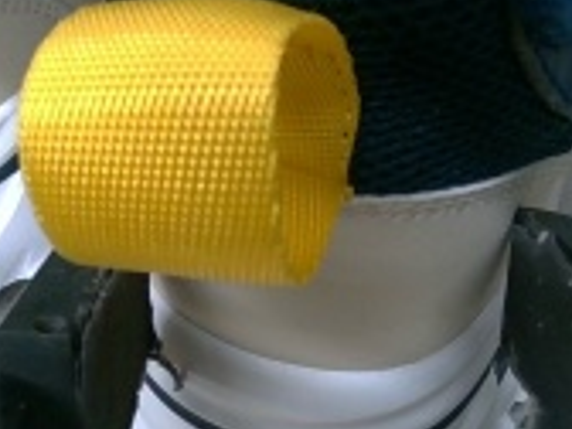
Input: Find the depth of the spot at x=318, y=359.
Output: 9.0 centimetres.
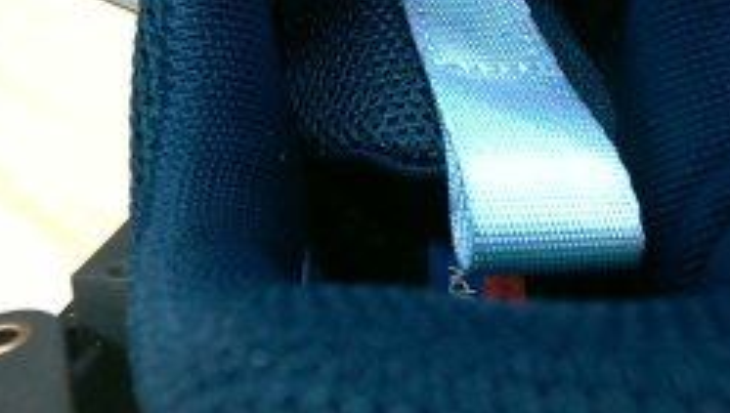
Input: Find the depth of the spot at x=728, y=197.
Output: 6.6 centimetres.
